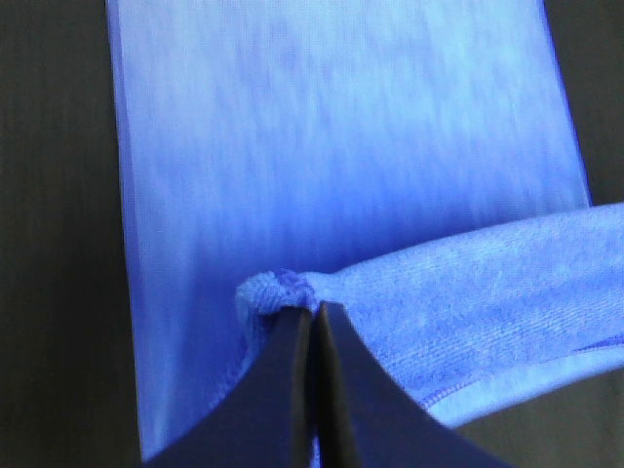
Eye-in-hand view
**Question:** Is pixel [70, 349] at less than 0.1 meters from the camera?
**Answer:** no

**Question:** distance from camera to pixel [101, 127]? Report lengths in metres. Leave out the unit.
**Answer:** 0.219

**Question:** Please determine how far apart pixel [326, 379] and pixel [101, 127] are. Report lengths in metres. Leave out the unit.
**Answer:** 0.176

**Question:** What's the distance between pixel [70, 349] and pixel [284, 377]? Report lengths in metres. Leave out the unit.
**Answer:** 0.147

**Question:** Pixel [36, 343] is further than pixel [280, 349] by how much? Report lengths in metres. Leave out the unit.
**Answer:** 0.098

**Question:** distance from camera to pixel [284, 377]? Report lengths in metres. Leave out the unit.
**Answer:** 0.083

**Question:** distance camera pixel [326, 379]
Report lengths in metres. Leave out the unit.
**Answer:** 0.090

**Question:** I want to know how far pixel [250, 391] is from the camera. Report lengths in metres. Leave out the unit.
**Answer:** 0.079

